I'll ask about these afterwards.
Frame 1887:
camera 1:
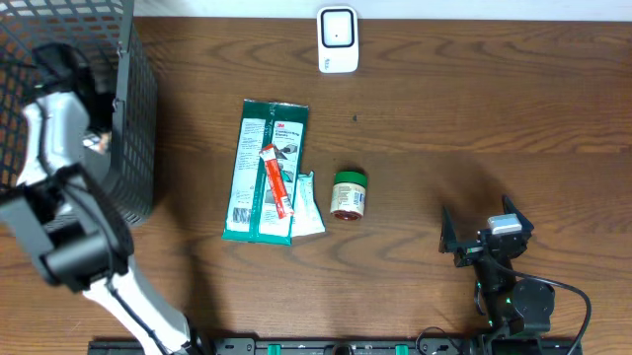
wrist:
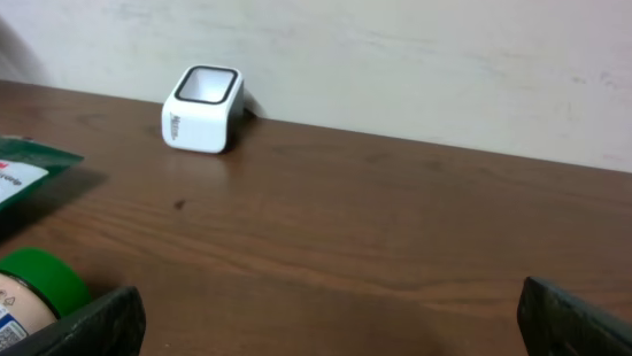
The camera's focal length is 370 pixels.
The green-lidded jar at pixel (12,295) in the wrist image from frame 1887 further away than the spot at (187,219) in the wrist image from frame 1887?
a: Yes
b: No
b

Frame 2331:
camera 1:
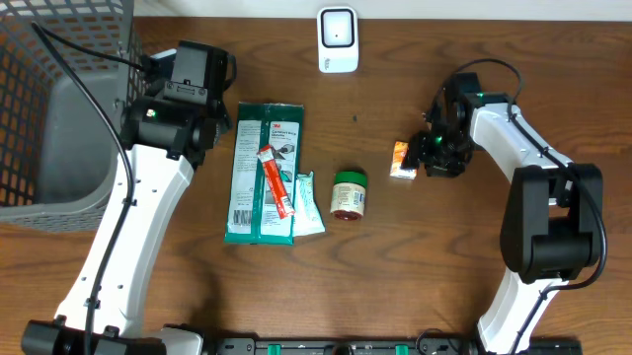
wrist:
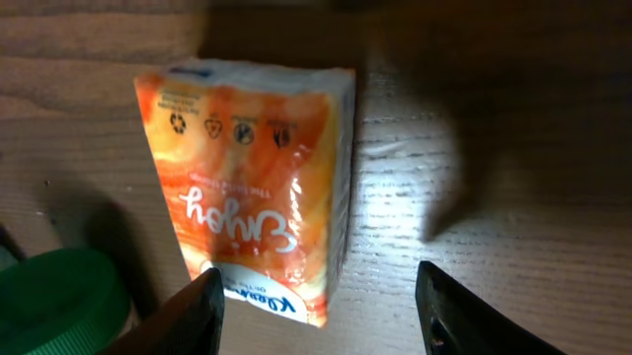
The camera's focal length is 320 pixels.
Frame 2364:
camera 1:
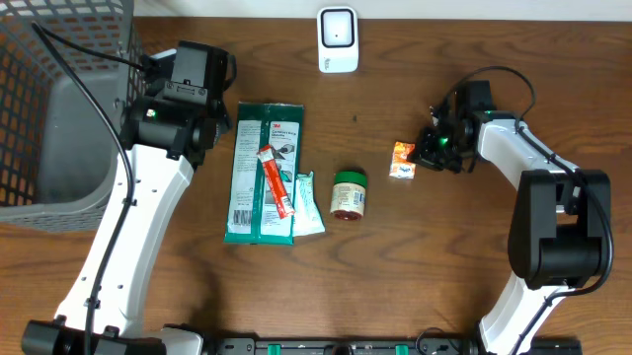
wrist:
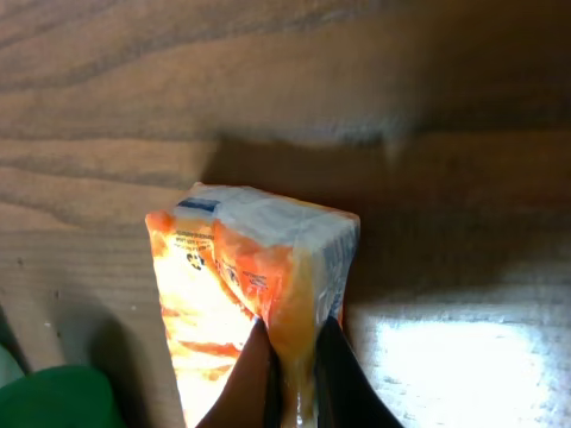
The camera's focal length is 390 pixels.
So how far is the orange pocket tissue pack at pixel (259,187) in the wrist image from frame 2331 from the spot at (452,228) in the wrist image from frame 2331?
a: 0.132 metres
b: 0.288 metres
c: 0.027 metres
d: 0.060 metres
d

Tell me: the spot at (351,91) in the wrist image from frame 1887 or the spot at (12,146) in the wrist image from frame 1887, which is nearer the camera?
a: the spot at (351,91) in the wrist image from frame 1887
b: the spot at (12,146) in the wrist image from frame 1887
b

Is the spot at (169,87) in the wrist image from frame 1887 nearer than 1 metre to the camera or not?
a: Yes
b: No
a

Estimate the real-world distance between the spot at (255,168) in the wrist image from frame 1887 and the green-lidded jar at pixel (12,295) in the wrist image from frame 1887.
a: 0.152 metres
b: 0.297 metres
b

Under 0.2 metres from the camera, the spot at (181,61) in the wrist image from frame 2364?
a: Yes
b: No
a

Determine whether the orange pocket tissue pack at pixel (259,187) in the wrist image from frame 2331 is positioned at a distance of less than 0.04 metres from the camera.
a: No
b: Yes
a

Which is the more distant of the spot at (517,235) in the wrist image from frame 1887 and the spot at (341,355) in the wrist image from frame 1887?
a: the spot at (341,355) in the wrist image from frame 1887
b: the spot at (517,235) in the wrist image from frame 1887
b

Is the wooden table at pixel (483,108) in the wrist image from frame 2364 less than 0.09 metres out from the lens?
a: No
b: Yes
b

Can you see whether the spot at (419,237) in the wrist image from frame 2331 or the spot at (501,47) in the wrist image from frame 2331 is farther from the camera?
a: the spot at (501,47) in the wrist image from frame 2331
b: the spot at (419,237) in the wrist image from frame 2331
b

